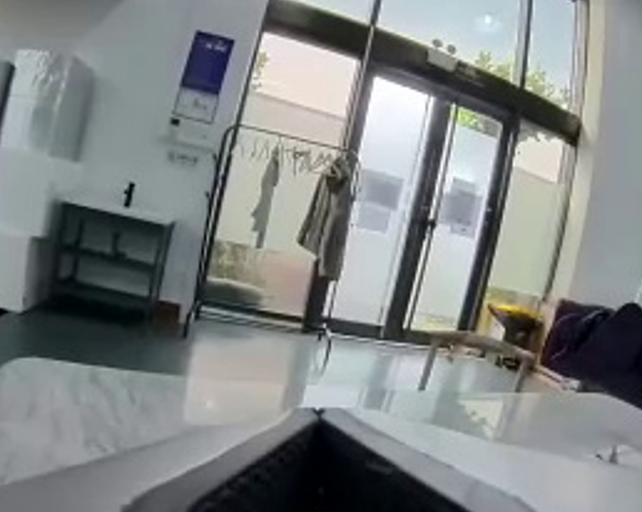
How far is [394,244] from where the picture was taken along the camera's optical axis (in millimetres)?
3233

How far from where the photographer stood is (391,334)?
333.4 centimetres

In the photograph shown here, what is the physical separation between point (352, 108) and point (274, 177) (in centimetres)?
90.6

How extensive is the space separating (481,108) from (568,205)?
1.431m

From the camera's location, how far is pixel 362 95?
2956mm

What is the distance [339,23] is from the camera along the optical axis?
2792 mm

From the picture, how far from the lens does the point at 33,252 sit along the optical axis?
1.953m

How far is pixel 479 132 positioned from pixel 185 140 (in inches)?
101.55

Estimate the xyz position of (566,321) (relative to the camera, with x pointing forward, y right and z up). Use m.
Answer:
(0.271, 0.196, -0.055)

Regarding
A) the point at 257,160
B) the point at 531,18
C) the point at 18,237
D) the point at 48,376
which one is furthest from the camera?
the point at 531,18

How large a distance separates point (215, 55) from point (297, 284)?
73.71 inches

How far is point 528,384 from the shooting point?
116.78 inches

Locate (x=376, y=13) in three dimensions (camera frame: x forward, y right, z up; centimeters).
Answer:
(284.9, 49.1, 208.9)

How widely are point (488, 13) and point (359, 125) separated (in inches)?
73.29

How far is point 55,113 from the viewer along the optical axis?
193.3 cm

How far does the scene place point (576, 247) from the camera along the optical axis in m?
3.395

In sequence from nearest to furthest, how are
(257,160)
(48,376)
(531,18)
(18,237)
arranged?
1. (48,376)
2. (18,237)
3. (257,160)
4. (531,18)

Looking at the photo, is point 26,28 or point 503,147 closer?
point 26,28

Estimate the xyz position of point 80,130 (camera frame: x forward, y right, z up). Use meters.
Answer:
(2.255, -1.670, 0.856)

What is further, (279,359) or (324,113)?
(324,113)

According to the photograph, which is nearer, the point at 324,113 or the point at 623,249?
the point at 324,113

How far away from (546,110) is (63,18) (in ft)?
14.362

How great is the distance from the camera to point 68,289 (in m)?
2.199
